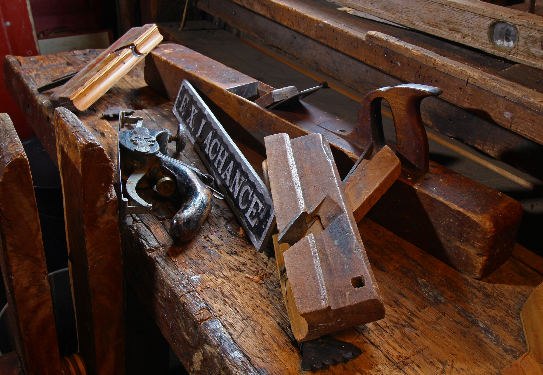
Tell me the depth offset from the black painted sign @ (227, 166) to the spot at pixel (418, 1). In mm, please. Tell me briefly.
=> The spot at pixel (418, 1) sits 97 millimeters further back.
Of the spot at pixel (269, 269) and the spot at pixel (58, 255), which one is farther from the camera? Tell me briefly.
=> It's the spot at pixel (58, 255).
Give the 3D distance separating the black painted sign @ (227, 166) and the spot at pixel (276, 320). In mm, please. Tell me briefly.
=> About 212 millimeters, straight-line.
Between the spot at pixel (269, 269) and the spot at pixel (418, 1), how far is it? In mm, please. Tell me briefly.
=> Around 436 millimeters.
